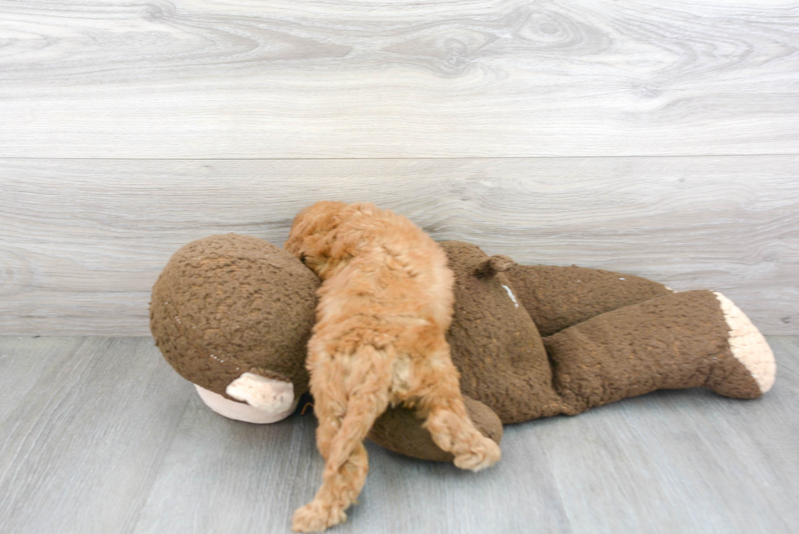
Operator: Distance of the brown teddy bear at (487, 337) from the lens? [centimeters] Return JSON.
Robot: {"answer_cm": 73.7}
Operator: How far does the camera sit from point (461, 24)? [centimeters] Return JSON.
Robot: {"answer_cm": 76.8}
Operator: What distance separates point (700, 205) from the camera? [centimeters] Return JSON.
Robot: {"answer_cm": 84.4}
